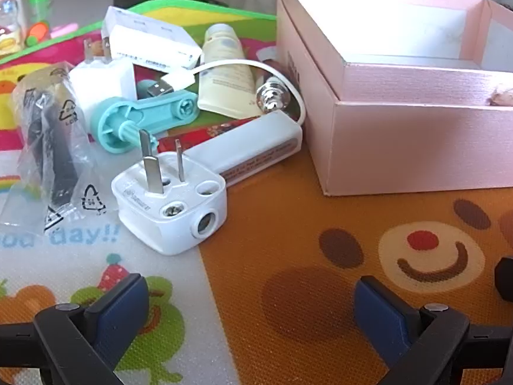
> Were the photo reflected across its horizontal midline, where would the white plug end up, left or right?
left
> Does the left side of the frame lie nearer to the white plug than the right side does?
yes
